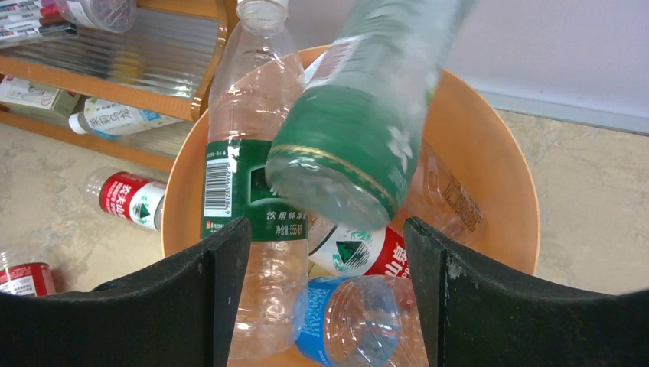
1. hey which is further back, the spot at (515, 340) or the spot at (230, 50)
The spot at (230, 50).
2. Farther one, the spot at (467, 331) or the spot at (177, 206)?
The spot at (177, 206).
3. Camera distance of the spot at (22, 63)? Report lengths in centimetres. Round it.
38 cm.
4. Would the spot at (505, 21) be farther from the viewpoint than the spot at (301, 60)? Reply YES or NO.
YES.
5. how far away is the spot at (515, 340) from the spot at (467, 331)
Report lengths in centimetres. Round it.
2 cm.
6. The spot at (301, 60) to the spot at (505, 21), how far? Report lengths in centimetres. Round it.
26 cm.
